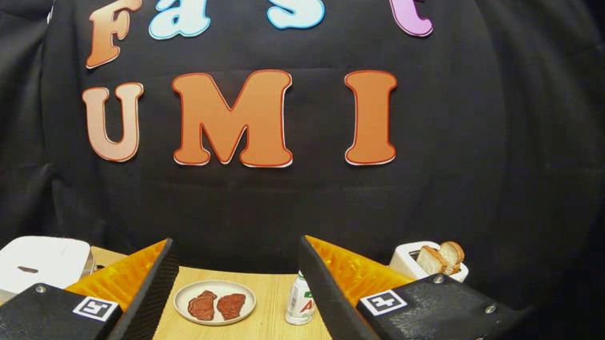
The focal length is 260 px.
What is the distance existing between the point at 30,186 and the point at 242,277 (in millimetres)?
943

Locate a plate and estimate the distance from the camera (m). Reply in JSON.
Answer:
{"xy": [214, 303], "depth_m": 0.547}

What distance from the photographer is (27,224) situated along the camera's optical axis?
0.61 m

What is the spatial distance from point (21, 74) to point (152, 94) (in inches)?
26.42

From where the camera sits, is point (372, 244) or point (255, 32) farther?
point (372, 244)

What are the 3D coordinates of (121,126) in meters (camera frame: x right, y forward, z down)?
(-0.592, 0.682, -0.148)

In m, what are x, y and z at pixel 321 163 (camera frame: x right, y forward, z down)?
(0.054, 0.738, -0.018)

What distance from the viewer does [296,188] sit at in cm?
74.9

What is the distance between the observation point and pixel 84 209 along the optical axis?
0.74m

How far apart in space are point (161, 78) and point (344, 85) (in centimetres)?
56.4

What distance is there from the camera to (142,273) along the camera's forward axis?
10.1 centimetres

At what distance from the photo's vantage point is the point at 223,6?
2.044 feet

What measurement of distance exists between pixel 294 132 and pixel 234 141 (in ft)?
0.57

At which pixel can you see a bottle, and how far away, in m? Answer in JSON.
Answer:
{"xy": [300, 299], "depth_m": 0.459}

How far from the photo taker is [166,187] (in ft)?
2.40

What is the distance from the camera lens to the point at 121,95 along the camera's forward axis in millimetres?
656

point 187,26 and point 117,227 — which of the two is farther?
point 117,227

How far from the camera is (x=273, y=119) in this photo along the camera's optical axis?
0.70 metres
